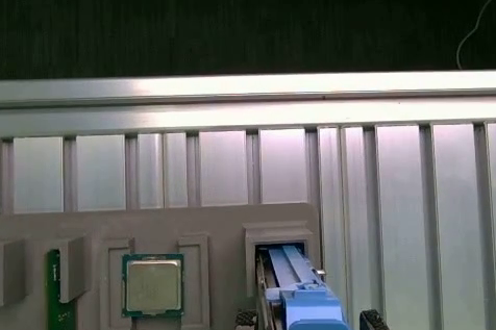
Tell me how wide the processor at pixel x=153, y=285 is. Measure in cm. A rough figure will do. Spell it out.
Four centimetres.
